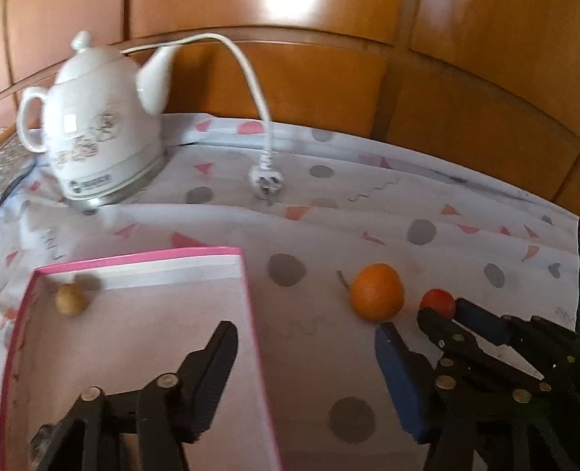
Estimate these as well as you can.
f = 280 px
In the actual world, the spot at [173, 31] is how far from the spot at [204, 355]?

About 0.397 m

Order the spot at [173, 31] and the spot at [147, 68] by distance to the camera: which is closest?

The spot at [147, 68]

What's the range from the camera to the spot at [507, 189]?

About 0.338 m

I'd like the distance from the camera to the spot at [304, 268].

About 0.209 m

